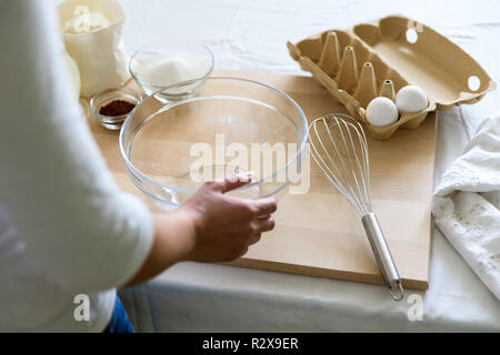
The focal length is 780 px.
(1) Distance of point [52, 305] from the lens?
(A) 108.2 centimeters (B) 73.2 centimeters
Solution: B
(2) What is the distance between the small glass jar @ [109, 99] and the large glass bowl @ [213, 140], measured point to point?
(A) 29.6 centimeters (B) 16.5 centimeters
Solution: B
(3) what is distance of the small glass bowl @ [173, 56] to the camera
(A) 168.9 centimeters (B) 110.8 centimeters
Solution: B
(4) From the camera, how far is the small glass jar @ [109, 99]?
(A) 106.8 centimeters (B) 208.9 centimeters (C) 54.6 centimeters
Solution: A
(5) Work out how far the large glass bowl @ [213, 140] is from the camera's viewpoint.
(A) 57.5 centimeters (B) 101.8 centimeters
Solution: B
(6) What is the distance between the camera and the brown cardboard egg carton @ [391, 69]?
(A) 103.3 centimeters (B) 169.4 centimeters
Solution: A
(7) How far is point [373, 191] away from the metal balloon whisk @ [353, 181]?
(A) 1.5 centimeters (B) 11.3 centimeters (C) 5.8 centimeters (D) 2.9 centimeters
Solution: D
